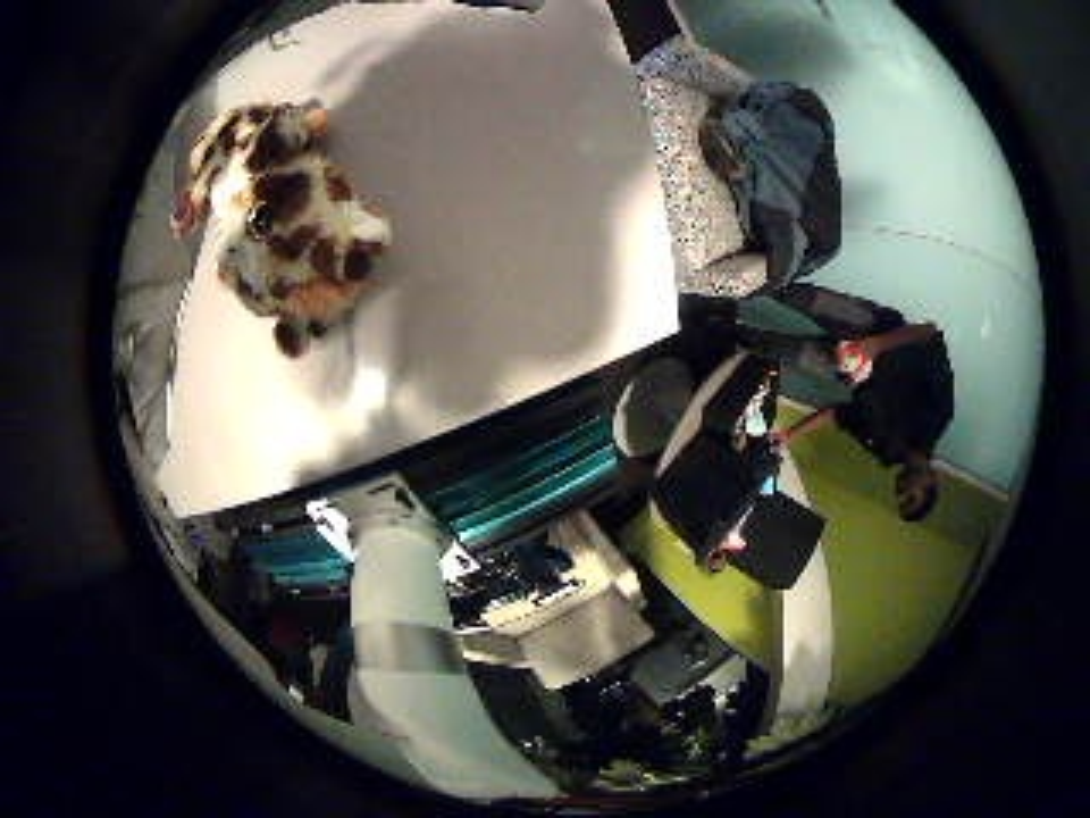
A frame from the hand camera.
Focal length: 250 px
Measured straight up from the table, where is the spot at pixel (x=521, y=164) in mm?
0
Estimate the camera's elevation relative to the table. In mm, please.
183
